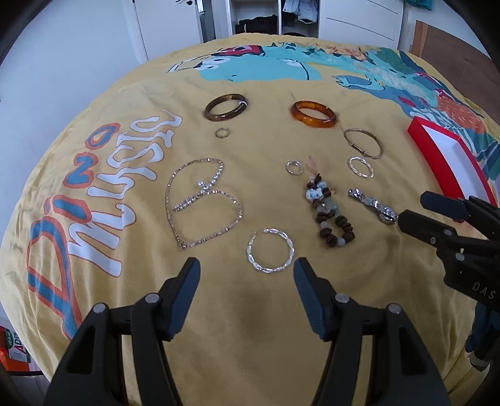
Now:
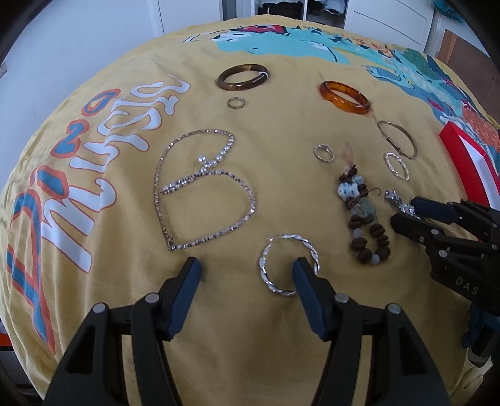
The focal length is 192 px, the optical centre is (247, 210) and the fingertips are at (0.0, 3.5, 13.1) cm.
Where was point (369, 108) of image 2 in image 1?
[335, 120]
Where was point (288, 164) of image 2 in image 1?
[266, 180]
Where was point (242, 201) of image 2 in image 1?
[233, 210]
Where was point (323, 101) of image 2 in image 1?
[294, 121]
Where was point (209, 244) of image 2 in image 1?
[210, 242]
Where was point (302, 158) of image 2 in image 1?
[276, 173]
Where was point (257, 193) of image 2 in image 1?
[243, 204]
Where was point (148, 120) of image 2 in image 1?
[153, 154]
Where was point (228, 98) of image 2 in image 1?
[215, 129]
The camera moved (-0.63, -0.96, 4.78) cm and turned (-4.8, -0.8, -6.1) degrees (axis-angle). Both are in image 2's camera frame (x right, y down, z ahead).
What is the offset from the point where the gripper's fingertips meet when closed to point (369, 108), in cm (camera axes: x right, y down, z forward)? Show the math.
Same point in image 1: (335, 120)
Lens distortion: too large to triangulate
Estimated depth ≈ 19.7 cm
Right of the camera ≈ 16.7 cm
Down from the camera ≈ -14.0 cm
Offset = (right, down, depth) - fingertips = (16.7, -14.0, 19.7) - (0.0, 3.5, 13.1) = (16.7, -17.5, 6.6) cm
Between the fingers? no
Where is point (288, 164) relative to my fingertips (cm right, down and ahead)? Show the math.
Same point in image 1: (266, 180)
Lens distortion: too large to triangulate
Estimated depth ≈ 14.9 cm
Right of the camera ≈ 3.3 cm
Down from the camera ≈ -3.7 cm
Offset = (right, down, depth) - fingertips = (3.3, -3.7, 14.9) - (0.0, 3.5, 13.1) = (3.3, -7.2, 1.8) cm
Between the fingers? no
